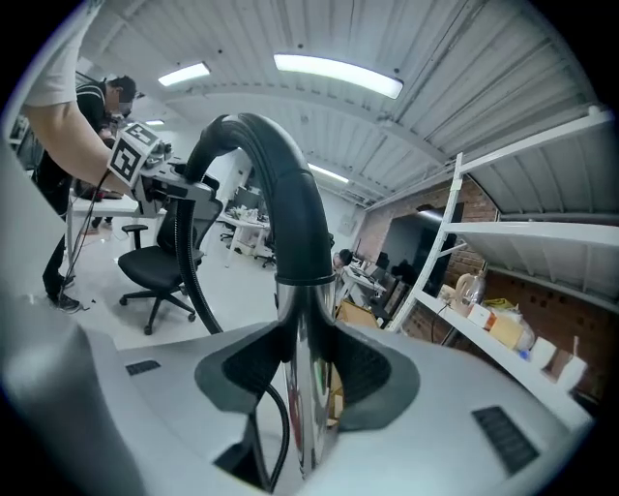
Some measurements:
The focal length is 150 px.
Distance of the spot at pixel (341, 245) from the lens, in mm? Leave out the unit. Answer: 4832
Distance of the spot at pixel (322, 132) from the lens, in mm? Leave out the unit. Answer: 2381
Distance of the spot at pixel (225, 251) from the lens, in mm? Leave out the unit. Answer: 2842
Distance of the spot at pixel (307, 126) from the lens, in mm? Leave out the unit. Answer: 2362
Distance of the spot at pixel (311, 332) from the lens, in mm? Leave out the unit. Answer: 84
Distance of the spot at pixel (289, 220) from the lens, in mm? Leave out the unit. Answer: 79
